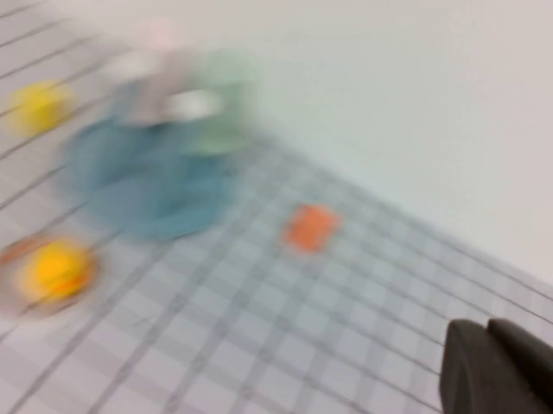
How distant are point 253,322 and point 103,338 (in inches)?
5.38

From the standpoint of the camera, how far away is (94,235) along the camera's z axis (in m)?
0.49

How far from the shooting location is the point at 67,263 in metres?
0.43

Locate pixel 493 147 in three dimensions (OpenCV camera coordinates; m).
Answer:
(0.238, -0.071, 0.560)

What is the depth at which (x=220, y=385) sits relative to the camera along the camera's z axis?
1.445ft

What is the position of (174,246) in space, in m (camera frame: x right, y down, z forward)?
(-0.093, 0.033, 0.514)

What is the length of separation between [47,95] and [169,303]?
261mm

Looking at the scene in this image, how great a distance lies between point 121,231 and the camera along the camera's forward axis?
0.50 metres

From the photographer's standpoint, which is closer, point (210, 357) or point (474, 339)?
point (474, 339)

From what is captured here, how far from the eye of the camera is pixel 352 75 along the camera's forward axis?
58.0 centimetres

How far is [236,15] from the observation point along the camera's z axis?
1.972ft

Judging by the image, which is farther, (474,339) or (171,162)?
(171,162)

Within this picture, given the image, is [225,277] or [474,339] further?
[225,277]

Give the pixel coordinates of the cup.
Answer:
[223, 103]

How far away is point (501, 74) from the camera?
51.0 cm

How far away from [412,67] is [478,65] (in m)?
0.06

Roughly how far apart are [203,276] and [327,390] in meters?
0.16

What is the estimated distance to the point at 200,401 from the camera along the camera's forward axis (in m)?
0.42
